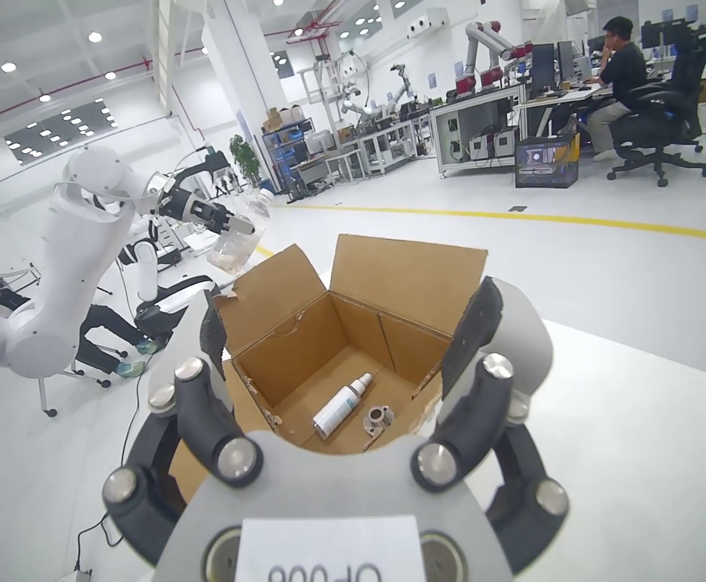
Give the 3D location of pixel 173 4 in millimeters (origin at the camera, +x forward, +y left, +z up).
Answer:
(4662, 3313, 5495)

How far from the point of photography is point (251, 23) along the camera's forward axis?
18.084 ft

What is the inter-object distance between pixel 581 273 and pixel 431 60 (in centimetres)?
599.0

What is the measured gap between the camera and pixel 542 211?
200.8cm

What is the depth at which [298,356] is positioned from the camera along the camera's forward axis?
550mm

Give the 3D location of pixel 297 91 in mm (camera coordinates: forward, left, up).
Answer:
(6501, 1146, 4823)

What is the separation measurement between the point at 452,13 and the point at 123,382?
24.447ft

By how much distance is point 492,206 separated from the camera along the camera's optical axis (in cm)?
238.8

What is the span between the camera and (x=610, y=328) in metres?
1.05

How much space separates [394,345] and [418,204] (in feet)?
9.65

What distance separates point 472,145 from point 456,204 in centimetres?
101.2

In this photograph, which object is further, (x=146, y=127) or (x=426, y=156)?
(x=146, y=127)

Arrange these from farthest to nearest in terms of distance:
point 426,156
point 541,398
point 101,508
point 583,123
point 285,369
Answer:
1. point 426,156
2. point 583,123
3. point 101,508
4. point 285,369
5. point 541,398

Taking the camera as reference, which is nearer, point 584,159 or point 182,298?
point 182,298

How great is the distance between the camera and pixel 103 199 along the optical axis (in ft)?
1.31

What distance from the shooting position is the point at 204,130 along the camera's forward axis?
21.884 ft

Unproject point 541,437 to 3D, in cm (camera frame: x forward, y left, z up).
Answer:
(34.6, -27.6, -21.4)

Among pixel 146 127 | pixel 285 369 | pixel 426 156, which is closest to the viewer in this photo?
pixel 285 369

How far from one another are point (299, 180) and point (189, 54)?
14.541 feet

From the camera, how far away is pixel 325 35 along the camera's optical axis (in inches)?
245.89

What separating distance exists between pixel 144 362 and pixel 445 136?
403.6cm

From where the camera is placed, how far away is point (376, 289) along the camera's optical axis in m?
0.45

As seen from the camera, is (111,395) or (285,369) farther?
(111,395)
